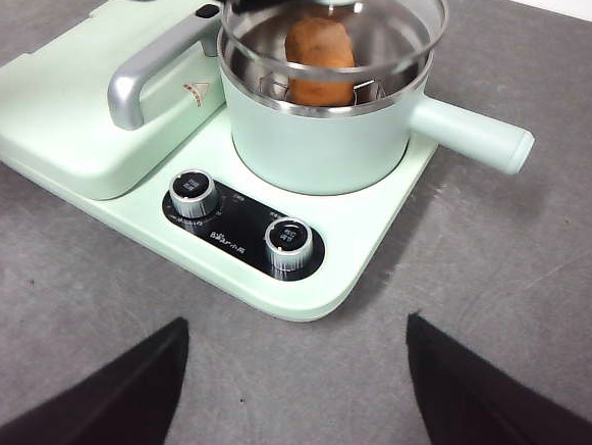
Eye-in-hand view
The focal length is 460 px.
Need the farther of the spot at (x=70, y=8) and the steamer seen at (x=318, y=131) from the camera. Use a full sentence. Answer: From the camera's viewpoint, the farther of the spot at (x=70, y=8) and the steamer seen at (x=318, y=131) is the spot at (x=70, y=8).
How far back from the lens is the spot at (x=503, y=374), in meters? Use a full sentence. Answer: The spot at (x=503, y=374) has a depth from the camera of 0.088 m.
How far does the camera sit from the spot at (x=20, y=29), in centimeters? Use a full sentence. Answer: In camera coordinates, the spot at (x=20, y=29) has a depth of 59.8 cm.
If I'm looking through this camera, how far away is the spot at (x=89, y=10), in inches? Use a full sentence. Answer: Looking through the camera, the spot at (x=89, y=10) is about 24.5 in away.
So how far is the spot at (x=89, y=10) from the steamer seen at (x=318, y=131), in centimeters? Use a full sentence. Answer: A straight line from the spot at (x=89, y=10) to the steamer seen at (x=318, y=131) would be 48.7 cm long.
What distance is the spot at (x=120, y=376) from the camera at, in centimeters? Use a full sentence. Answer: From the viewpoint of this photo, the spot at (x=120, y=376) is 9.0 cm away.
